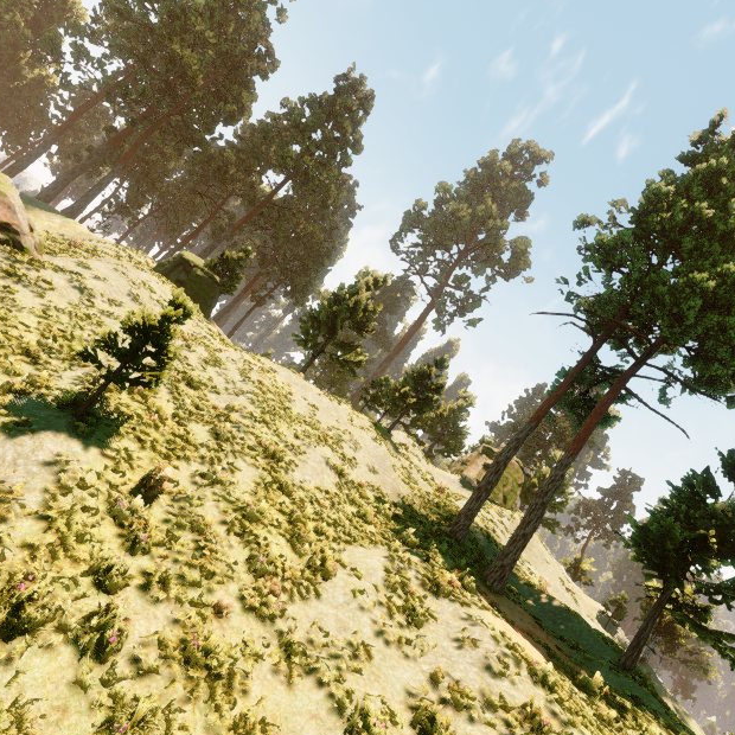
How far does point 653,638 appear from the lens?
29.1 m

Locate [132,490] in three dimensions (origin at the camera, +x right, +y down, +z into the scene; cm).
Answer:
(-497, 259, 795)

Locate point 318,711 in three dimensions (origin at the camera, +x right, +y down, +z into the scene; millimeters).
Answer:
(-785, 5475, 5953)

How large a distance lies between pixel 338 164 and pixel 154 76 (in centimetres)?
2202

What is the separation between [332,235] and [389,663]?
182ft

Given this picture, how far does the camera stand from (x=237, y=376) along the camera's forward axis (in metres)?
17.2

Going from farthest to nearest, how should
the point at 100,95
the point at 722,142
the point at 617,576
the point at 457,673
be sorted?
the point at 617,576 > the point at 100,95 > the point at 722,142 > the point at 457,673

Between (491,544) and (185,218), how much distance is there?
57.8 meters

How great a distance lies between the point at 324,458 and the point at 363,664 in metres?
7.64

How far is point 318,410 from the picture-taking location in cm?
1971

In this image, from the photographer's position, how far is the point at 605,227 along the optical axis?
20461mm

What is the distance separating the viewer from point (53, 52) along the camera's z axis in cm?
4438

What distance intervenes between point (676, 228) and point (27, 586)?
73.1ft

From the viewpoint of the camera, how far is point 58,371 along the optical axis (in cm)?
1097

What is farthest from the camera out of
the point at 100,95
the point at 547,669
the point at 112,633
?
the point at 100,95

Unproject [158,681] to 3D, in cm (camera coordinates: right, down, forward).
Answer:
(-291, 436, 520)

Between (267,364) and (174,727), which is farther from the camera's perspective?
(267,364)

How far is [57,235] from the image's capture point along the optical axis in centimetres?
3035

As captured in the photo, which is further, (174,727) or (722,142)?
(722,142)

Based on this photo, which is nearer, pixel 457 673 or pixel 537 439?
pixel 457 673

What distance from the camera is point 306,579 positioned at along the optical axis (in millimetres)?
8309

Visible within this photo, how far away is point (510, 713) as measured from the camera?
22.5 ft

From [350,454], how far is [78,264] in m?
15.1
